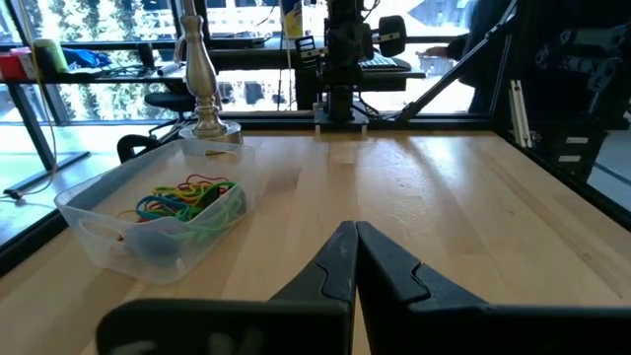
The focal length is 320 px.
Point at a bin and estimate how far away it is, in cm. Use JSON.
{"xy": [94, 229], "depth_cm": 30.9}
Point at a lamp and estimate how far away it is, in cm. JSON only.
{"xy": [200, 94], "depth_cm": 57.2}
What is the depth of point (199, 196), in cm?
39.3
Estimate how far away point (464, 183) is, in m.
0.50
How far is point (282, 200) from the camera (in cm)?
46.4
